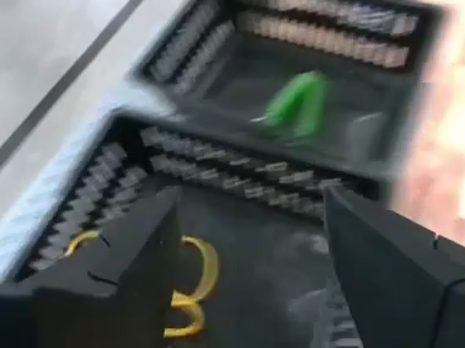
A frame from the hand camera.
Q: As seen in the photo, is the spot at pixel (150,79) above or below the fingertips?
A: above
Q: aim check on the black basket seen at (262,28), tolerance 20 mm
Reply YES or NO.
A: NO
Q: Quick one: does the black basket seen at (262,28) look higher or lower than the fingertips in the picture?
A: higher
